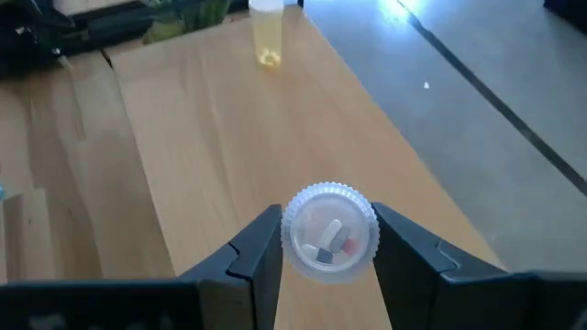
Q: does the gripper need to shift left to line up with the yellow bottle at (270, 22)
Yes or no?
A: Yes.
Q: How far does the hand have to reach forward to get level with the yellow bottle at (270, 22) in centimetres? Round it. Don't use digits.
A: Eighteen centimetres.
